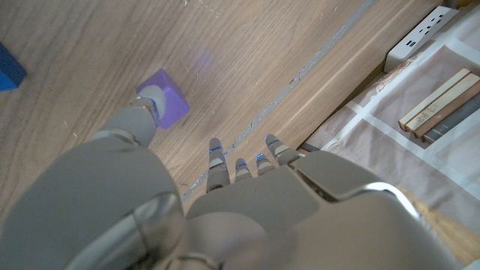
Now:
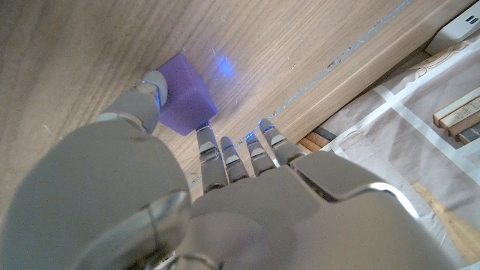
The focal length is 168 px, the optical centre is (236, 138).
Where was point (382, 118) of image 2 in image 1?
[356, 128]
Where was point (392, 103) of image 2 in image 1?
[362, 114]
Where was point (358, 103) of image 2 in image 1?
[334, 118]
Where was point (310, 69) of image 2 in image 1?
[274, 85]
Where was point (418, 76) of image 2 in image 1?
[379, 90]
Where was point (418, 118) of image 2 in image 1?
[386, 125]
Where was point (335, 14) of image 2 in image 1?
[279, 42]
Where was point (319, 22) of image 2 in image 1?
[268, 47]
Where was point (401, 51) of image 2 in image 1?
[358, 71]
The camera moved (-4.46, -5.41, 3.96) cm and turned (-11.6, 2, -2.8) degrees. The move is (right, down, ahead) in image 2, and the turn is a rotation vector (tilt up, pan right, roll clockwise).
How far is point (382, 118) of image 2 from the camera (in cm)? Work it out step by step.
Same point in image 1: (356, 128)
Lens distortion: small
Corrected for the turn = (356, 128) rotated by (11.6, -2, 2.8) degrees = (352, 100)
Parallax in x = 352 - 382 = -30 px
Pixels from centre = 352 - 236 = 116 px
Depth = (focal length * move right - pixels from centre * move ahead) / parallax = (168 * (-4.46) - 116 * 3.96) / (-30) = (-749.28 - 459.36) / (-30) = -1208.64 / (-30) = 40.3 cm
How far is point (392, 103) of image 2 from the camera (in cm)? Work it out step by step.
Same point in image 1: (362, 114)
Lens distortion: small
Corrected for the turn = (362, 114) rotated by (11.6, -2, 2.8) degrees = (361, 85)
Parallax in x = 361 - 392 = -31 px
Pixels from centre = 361 - 236 = 125 px
Depth = (focal length * move right - pixels from centre * move ahead) / parallax = (168 * (-4.46) - 125 * 3.96) / (-31) = (-749.28 - 495) / (-31) = -1244.28 / (-31) = 40.1 cm
